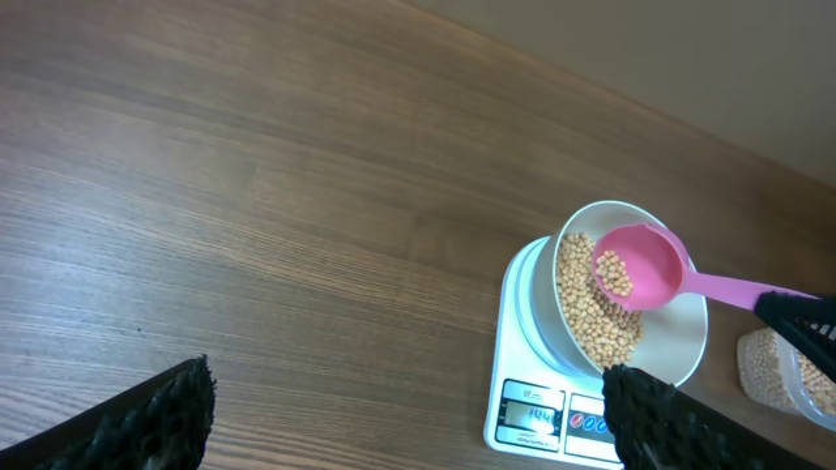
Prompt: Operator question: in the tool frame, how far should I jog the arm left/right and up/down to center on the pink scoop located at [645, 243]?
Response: Right: 19.6 cm, down: 9.4 cm

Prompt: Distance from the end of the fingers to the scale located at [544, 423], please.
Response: Roughly 34.3 cm

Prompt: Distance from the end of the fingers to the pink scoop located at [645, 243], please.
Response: Roughly 33.4 cm

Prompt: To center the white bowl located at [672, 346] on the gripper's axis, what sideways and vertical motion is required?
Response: Right: 23.5 cm, down: 19.2 cm

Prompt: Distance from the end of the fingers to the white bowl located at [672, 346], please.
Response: Roughly 38.4 cm

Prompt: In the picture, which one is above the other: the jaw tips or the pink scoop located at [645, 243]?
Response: The pink scoop located at [645, 243]

